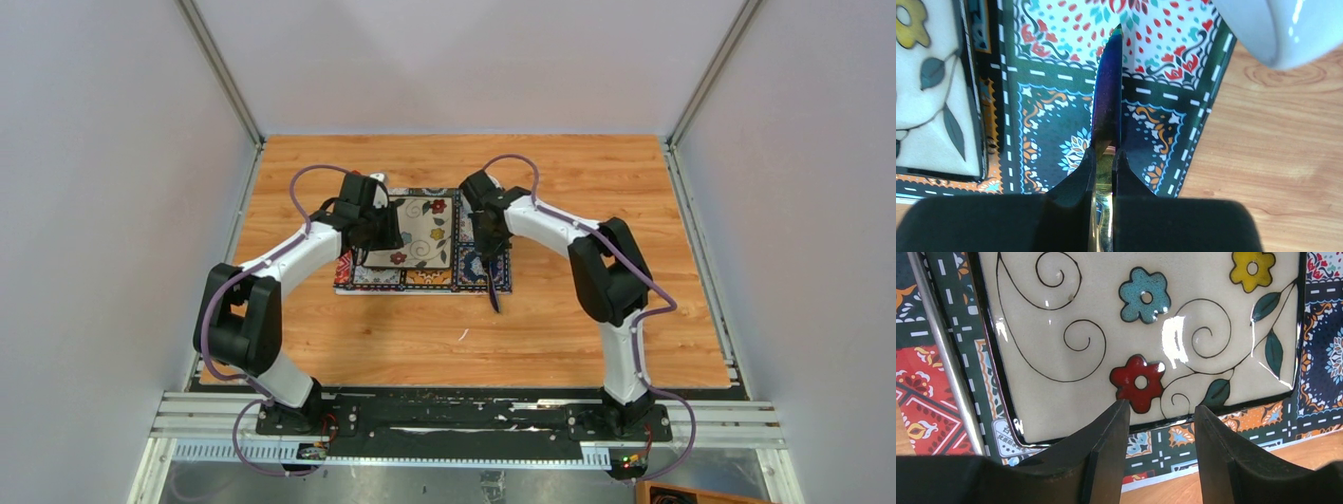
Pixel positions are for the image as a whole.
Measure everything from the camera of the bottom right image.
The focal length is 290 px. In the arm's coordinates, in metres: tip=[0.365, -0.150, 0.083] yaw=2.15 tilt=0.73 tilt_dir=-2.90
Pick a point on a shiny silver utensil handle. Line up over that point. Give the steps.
Shiny silver utensil handle: at (947, 354)
Going straight down, the gripper lands at: (1138, 383)
Error right in the picture ≈ -0.115 m
Error up in the picture ≈ 0.021 m
Picture right, in the arm's axes = (cos(yaw), sin(yaw)) = (cos(2.15), sin(2.15)) = (-0.547, 0.837)
Picture up, in the arm's axes = (-sin(yaw), cos(yaw)) = (-0.837, -0.547)
Move = error right * picture right + error up * picture up = -0.115 * (-0.547, 0.837) + 0.021 * (-0.837, -0.547) = (0.045, -0.108) m
Goal = tip + move = (0.365, -0.150) + (0.045, -0.108) = (0.410, -0.258) m
Distance to move = sqrt(0.045^2 + (-0.108)^2) = 0.117 m
Lined up before moving (within 0.02 m)? 0.117 >= 0.02, so no
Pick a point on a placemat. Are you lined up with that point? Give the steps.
Placemat: at (1337, 349)
Going straight down, the gripper lands at: (1138, 383)
Error right in the picture ≈ 0.181 m
Error up in the picture ≈ 0.020 m
Picture right, in the arm's axes = (cos(yaw), sin(yaw)) = (cos(2.15), sin(2.15)) = (-0.547, 0.837)
Picture up, in the arm's axes = (-sin(yaw), cos(yaw)) = (-0.837, -0.547)
Move = error right * picture right + error up * picture up = 0.181 * (-0.547, 0.837) + 0.020 * (-0.837, -0.547) = (-0.116, 0.141) m
Goal = tip + move = (0.365, -0.150) + (-0.116, 0.141) = (0.249, -0.009) m
Distance to move = sqrt((-0.116)^2 + 0.141^2) = 0.183 m
Lined up (within 0.02 m)? 0.183 >= 0.02, so no
